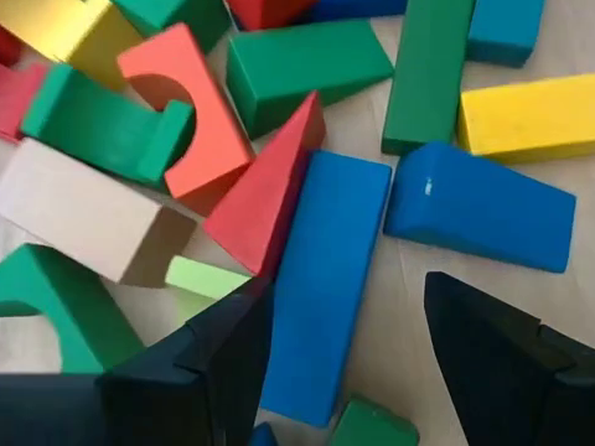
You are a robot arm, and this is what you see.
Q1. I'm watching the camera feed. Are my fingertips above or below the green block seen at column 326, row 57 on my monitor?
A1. below

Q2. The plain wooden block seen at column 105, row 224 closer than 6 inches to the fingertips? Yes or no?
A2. yes

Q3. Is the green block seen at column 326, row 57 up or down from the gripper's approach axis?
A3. up

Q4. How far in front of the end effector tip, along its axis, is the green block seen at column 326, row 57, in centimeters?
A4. ~7.2 centimeters

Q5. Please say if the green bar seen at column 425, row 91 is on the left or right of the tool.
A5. right

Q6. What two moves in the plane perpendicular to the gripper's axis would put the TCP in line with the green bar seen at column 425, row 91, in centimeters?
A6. right by 3.0 centimeters and up by 5.2 centimeters

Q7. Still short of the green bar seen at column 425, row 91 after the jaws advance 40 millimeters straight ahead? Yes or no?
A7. yes

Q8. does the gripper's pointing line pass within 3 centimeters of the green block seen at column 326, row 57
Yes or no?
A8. no

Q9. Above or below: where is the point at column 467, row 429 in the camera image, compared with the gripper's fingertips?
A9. below

